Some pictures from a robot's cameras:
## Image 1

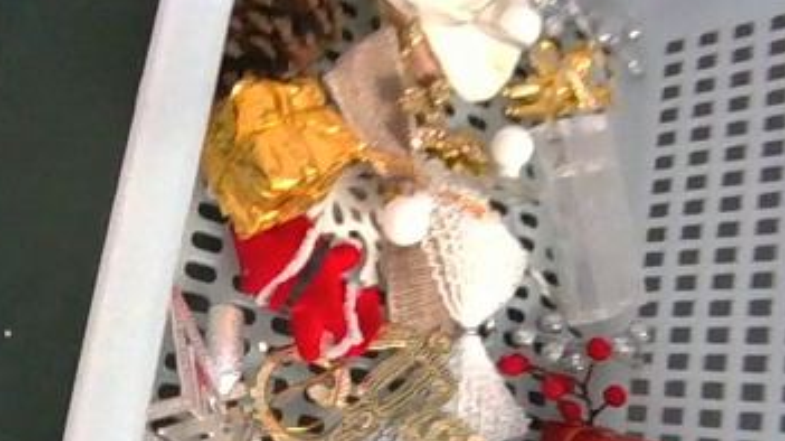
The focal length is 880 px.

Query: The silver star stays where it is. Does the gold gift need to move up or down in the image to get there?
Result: Down.
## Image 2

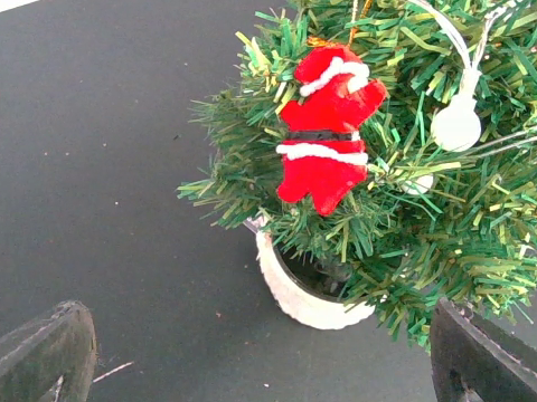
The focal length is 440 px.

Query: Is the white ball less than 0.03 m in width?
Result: Yes.
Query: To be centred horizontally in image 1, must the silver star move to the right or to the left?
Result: Right.
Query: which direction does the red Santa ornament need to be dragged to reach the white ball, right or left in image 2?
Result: Right.
